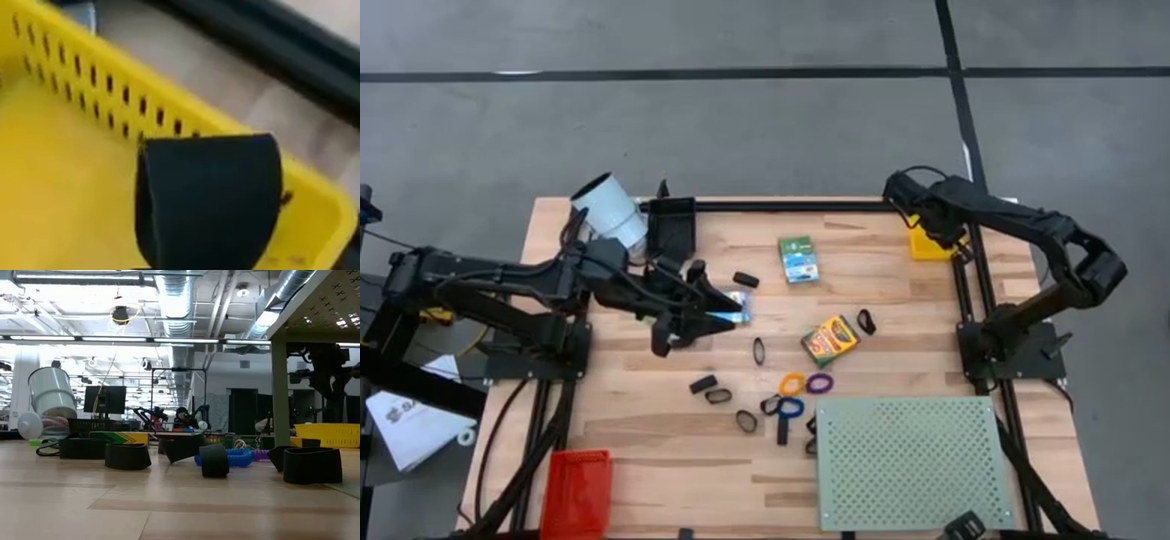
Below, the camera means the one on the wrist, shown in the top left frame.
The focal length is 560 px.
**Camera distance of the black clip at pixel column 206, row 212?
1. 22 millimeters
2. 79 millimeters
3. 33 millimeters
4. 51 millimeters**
2

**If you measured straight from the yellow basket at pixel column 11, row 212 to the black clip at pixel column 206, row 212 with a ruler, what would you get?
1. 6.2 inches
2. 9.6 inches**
1

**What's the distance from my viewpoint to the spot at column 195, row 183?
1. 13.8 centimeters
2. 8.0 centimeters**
2

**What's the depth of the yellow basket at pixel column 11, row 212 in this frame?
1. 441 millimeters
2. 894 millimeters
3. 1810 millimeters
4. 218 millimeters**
4

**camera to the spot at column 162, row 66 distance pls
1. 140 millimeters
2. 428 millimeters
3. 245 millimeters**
3

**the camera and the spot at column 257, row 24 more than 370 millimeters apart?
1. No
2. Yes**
1

